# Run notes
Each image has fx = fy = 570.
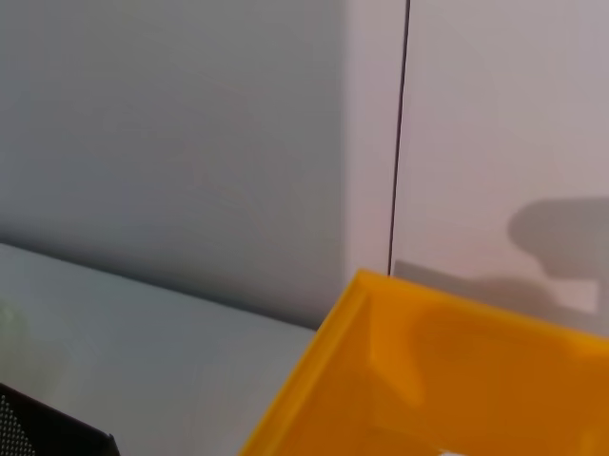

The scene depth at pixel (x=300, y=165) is 372 mm.
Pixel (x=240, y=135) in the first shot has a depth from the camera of 374 mm.
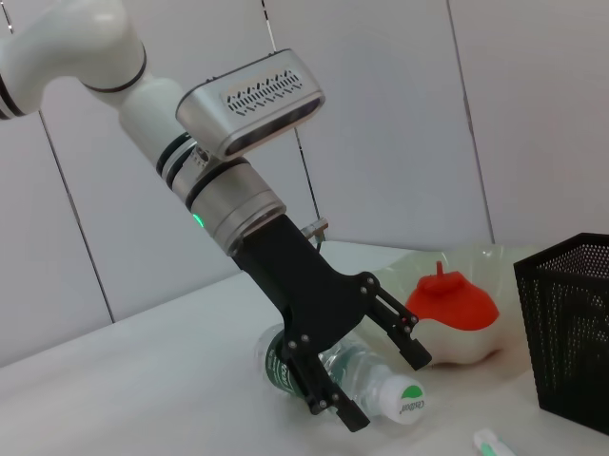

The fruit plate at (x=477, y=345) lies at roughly 466 mm from the camera.
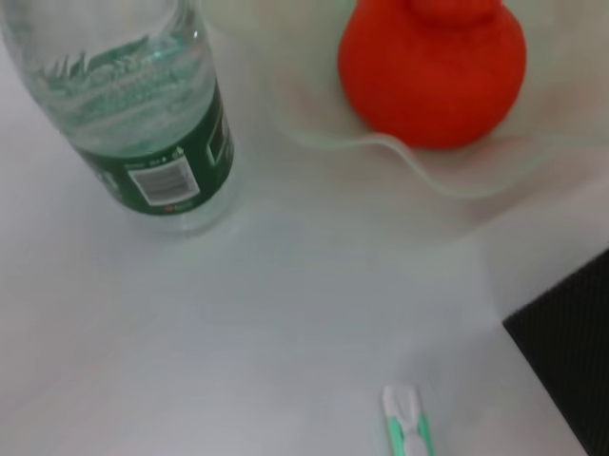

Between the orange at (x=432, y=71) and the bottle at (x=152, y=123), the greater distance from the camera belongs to the orange.
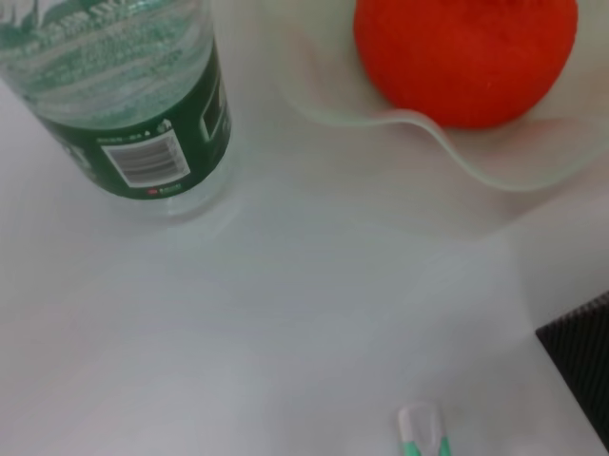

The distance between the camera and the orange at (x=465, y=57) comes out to 214 mm.
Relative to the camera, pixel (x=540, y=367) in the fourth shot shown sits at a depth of 220 mm.
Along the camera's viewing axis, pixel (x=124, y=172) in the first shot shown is 438 mm out.
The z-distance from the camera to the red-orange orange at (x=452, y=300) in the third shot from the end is 504 mm.
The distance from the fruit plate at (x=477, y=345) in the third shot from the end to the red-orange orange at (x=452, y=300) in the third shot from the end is 51 mm.
